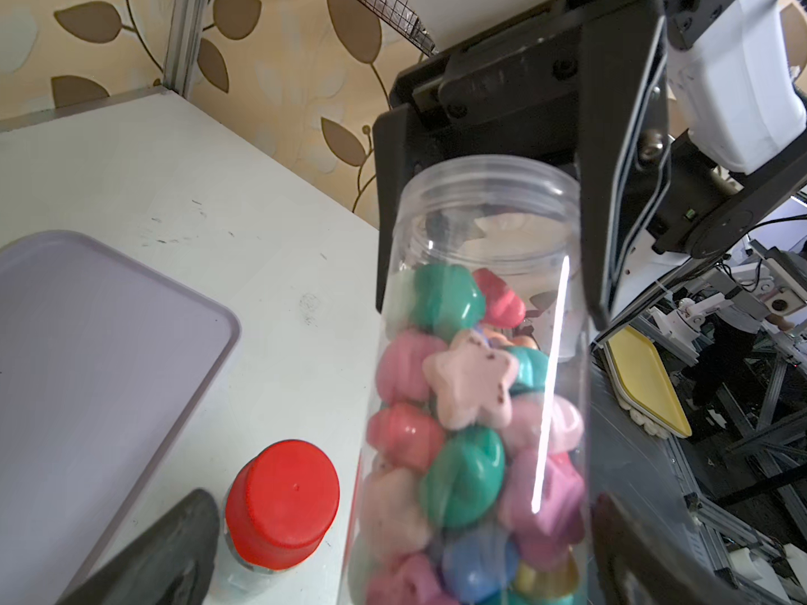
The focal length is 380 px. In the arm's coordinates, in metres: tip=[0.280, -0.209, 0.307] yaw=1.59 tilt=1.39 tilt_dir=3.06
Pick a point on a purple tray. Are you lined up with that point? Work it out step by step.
Purple tray: at (15, 369)
Spot straight below the gripper: (386, 527)
Error right in the image ≈ -0.217 m
Error up in the image ≈ 0.166 m
Image right, in the arm's axes = (cos(yaw), sin(yaw)) = (cos(1.59), sin(1.59)) = (-0.019, 1.000)
Image up, in the arm's axes = (-sin(yaw), cos(yaw)) = (-1.000, -0.019)
Move = error right * image right + error up * image up = -0.217 * (-0.019, 1.000) + 0.166 * (-1.000, -0.019) = (-0.162, -0.220) m
Target = tip + move = (0.280, -0.209) + (-0.162, -0.220) = (0.118, -0.429) m
Distance to move = sqrt((-0.162)^2 + (-0.220)^2) = 0.273 m
Lined up (within 0.02 m)? 0.273 >= 0.02, so no
